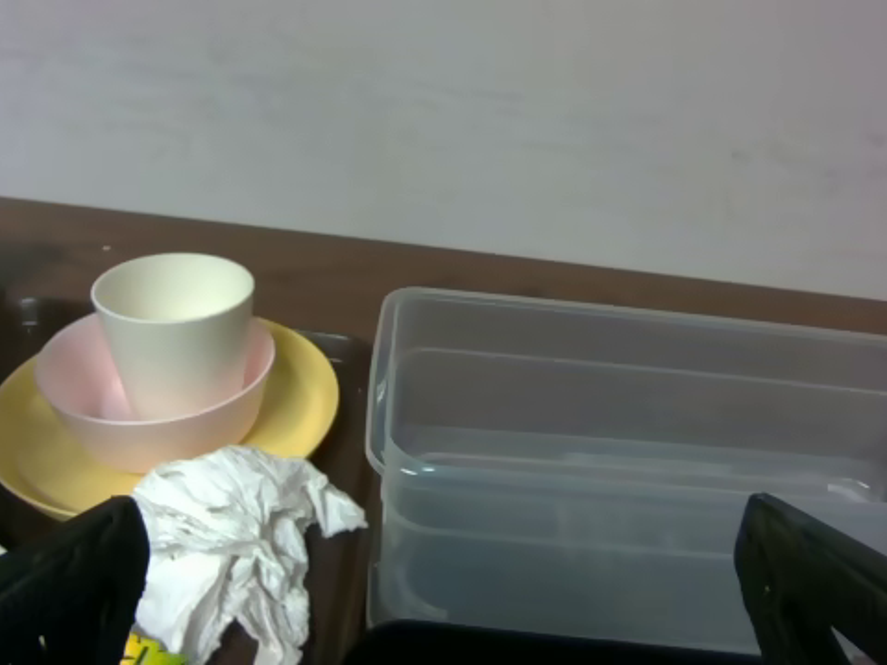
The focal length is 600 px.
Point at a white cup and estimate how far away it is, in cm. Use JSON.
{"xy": [170, 298], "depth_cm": 32.2}
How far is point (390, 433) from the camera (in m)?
0.220
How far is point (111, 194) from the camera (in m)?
0.605
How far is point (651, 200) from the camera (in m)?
0.585
